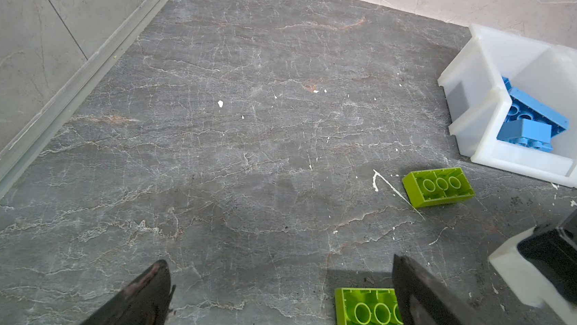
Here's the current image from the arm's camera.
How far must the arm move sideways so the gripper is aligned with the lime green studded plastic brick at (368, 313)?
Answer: Best guess: 2.6 inches right.
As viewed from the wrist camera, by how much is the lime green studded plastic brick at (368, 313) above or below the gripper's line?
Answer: You need 4.0 inches down.
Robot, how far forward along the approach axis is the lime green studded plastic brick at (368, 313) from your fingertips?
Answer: The lime green studded plastic brick at (368, 313): 1.7 inches.
